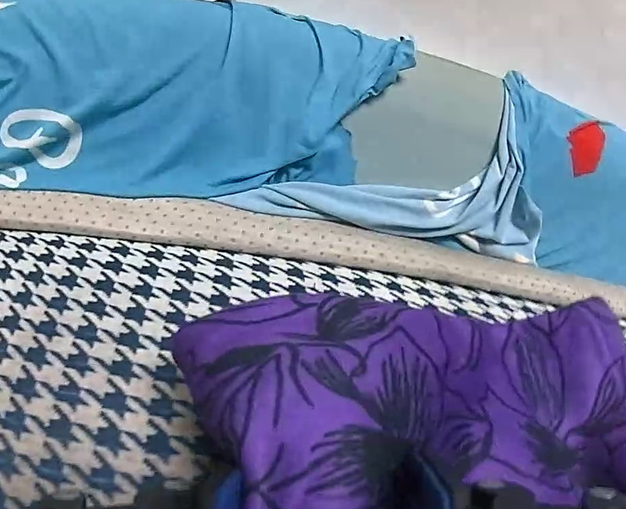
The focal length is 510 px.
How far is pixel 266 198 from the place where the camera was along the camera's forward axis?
1.267ft

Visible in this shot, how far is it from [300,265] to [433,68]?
0.205 metres

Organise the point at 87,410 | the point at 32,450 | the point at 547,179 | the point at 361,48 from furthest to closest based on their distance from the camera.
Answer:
the point at 547,179 > the point at 361,48 > the point at 87,410 > the point at 32,450

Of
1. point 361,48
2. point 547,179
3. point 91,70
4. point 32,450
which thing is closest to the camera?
point 32,450

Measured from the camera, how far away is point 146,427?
227 millimetres

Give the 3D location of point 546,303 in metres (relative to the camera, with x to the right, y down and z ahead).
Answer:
(0.211, 0.039, 0.425)

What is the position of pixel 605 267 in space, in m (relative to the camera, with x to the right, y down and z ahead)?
(0.303, 0.003, 0.468)

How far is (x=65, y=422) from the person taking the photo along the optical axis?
0.216 meters

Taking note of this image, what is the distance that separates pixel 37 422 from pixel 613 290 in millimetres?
510

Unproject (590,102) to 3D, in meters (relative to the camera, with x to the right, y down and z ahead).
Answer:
(0.307, -0.185, 0.497)

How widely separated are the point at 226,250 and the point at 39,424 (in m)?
0.193

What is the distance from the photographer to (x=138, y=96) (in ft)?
1.185

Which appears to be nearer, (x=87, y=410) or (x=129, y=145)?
(x=87, y=410)

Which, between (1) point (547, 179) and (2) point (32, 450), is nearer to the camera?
(2) point (32, 450)

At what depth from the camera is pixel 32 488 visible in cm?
18.3

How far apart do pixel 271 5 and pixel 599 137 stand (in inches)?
13.31

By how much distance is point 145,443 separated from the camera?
21.9cm

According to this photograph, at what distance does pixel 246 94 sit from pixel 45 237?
0.184 m

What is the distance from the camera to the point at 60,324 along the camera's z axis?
268 mm

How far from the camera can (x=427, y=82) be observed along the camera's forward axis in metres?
0.403

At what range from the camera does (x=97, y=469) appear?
0.201m

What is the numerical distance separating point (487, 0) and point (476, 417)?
42.6 cm

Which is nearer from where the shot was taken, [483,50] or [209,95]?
[209,95]
